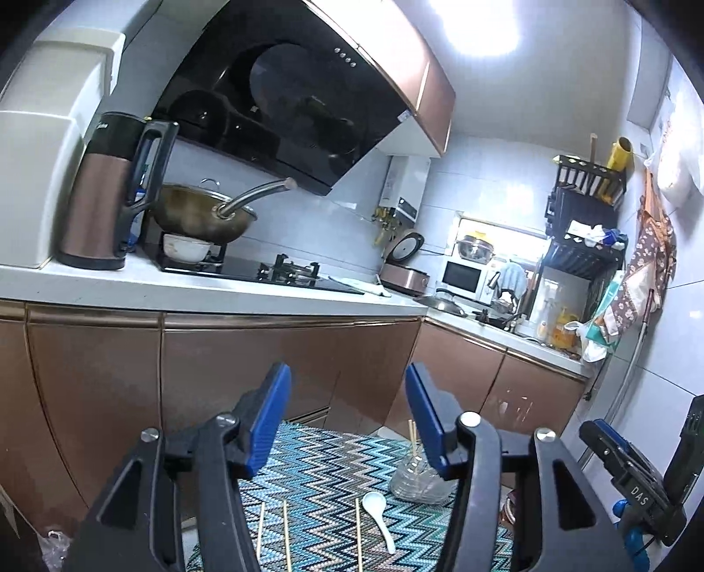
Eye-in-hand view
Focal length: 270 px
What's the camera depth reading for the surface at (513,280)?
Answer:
about 1343 mm
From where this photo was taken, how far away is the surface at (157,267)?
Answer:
about 439 mm
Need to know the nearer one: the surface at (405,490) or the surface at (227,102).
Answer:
the surface at (405,490)
